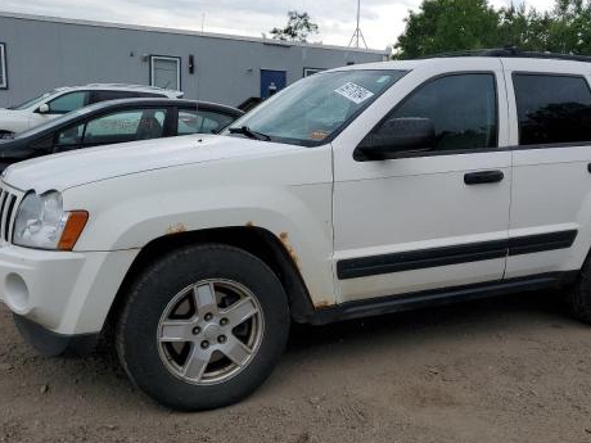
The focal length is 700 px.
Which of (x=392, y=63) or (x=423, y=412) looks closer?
(x=423, y=412)

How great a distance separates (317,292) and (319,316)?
14 centimetres

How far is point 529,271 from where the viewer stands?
4237mm

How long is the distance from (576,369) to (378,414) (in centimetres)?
136

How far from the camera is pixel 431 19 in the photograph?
64.0m

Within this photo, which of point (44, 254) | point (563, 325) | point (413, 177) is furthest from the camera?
point (563, 325)

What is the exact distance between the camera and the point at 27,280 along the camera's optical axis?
3.03m

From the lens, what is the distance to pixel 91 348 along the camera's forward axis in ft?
10.3

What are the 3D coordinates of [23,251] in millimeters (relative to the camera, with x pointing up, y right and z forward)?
(-132, -1203, 3142)

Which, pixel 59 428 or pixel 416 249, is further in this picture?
pixel 416 249

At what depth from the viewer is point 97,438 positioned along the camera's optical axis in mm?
3102

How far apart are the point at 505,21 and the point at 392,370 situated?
53.3 meters

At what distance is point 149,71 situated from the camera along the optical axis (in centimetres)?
2032

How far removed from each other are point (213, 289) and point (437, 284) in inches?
52.8

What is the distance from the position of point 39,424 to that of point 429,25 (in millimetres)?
64979

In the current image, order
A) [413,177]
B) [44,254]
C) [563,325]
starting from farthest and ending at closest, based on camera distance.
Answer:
1. [563,325]
2. [413,177]
3. [44,254]

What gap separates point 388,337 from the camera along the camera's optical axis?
14.6 ft

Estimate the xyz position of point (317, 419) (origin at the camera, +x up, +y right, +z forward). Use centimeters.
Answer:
(-95, 11, 331)

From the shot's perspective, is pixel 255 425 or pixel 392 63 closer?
pixel 255 425

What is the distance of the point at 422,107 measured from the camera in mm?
3868

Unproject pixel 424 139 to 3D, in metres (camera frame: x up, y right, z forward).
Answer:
(0.41, 0.65, 3.51)

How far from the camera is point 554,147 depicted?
4.21m

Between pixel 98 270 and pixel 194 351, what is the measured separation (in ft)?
1.97
